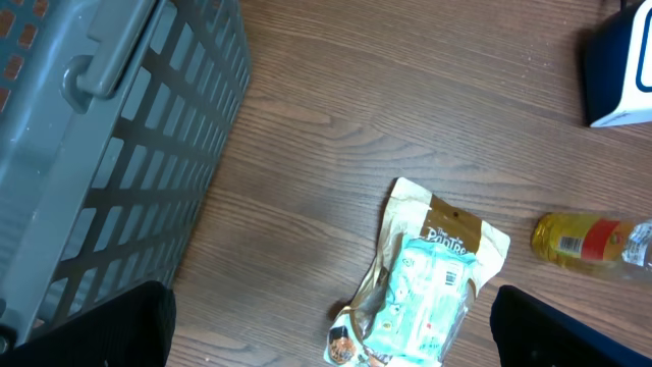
Would lining up on the grey basket seen at (x=125, y=76) mean heading right? Write 1 for yes and 0 for no.
0

Would lining up on the yellow bottle seen at (x=596, y=245) mean heading right? Write 1 for yes and 0 for no.
1

In image space from the wrist cam, does the gripper go up or down toward the grey basket seen at (x=125, y=76)?
Up

How far should I advance the hand so its fingertips are level with the yellow bottle seen at (x=596, y=245), in cm? Don't use digits.
Eighteen centimetres

